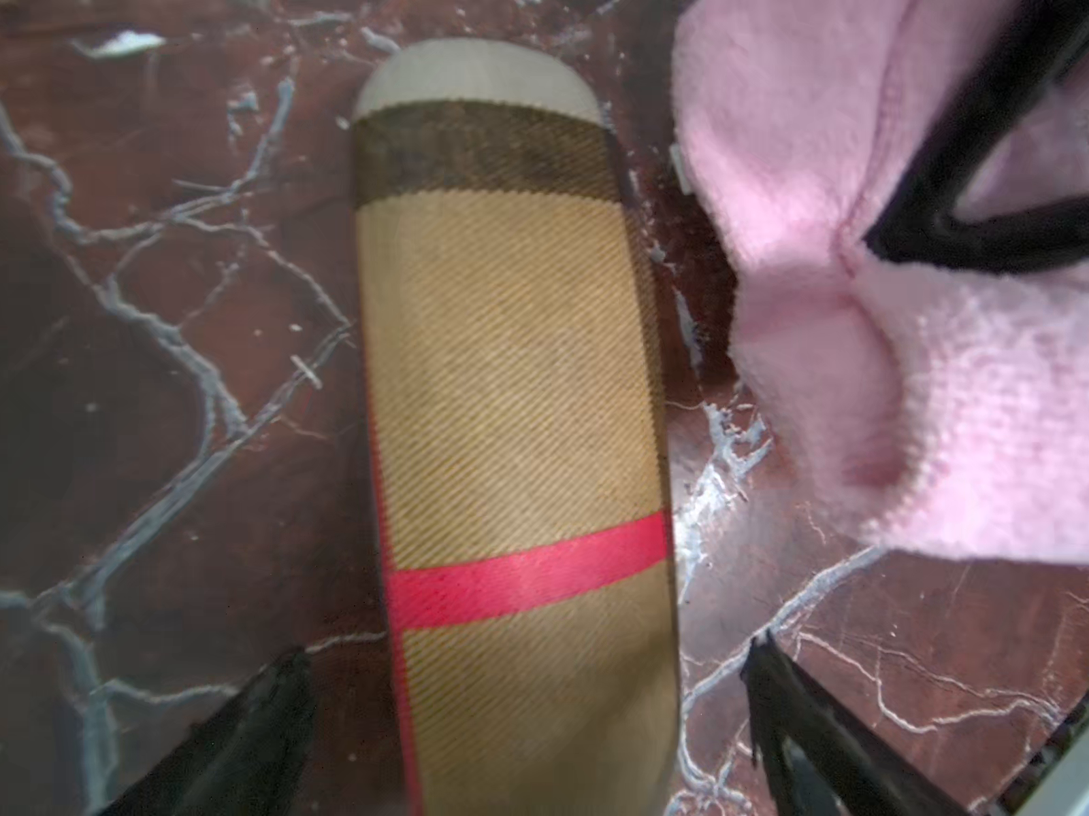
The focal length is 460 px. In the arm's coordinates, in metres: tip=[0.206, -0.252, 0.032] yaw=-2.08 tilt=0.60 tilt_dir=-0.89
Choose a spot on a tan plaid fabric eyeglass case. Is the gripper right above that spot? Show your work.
Tan plaid fabric eyeglass case: at (514, 424)
Spot straight below the gripper: (509, 623)
Error right in the picture ≈ -0.007 m
Error up in the picture ≈ 0.045 m
Picture right, in the arm's axes = (cos(yaw), sin(yaw)) = (cos(-2.08), sin(-2.08)) = (-0.487, -0.873)
Picture up, in the arm's axes = (-sin(yaw), cos(yaw)) = (0.873, -0.487)
Move = error right * picture right + error up * picture up = -0.007 * (-0.487, -0.873) + 0.045 * (0.873, -0.487) = (0.043, -0.016) m
Target = tip + move = (0.206, -0.252) + (0.043, -0.016) = (0.249, -0.268) m
Length of the move = sqrt(0.043^2 + (-0.016)^2) = 0.046 m
Lined up (within 0.02 m)? 0.046 >= 0.02, so no
